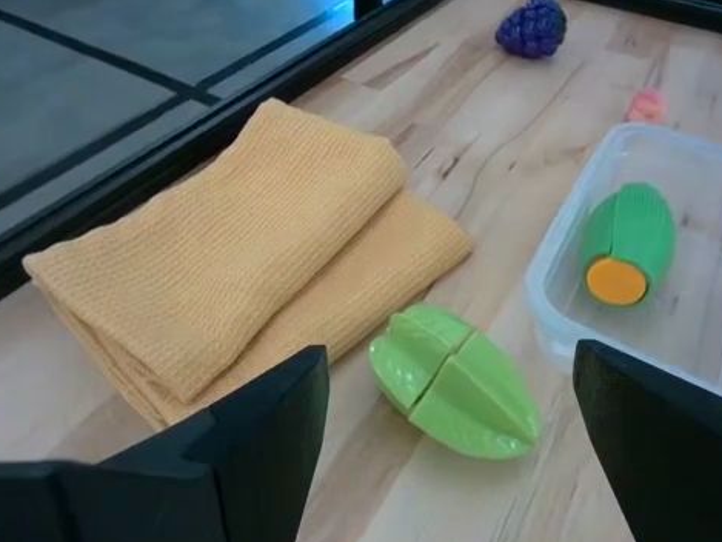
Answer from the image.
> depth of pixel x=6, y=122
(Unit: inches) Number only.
75.6
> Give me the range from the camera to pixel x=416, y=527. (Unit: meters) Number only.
0.193
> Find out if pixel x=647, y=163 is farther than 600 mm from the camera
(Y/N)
N.
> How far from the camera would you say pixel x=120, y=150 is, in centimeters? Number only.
179.1
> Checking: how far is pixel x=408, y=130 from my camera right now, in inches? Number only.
14.8
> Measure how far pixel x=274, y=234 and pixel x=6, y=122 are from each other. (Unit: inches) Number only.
84.0
